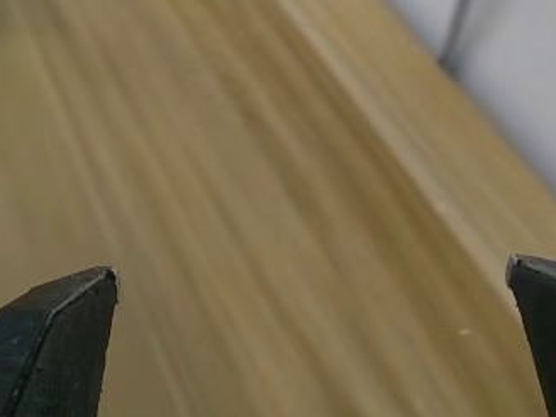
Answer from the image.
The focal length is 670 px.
the point at column 314, row 283 vs the point at column 39, row 292 closest - the point at column 39, row 292
the point at column 17, row 405 z distance from camera - 6.4 centimetres
depth order the point at column 78, row 185 vs the point at column 528, row 285 - farther - the point at column 78, row 185
straight-line distance the point at column 305, row 187 to the point at column 314, row 283 - 5.0 centimetres
straight-line distance the point at column 231, row 405 to the point at column 17, row 405 - 20.0 centimetres
